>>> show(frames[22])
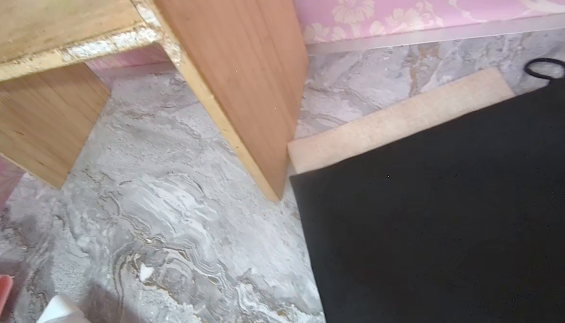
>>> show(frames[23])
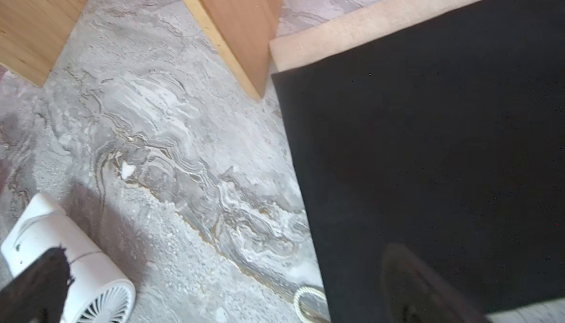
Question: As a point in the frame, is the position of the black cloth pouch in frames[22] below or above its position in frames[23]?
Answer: below

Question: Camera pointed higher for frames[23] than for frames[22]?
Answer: no

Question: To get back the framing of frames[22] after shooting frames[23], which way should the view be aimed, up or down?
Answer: up

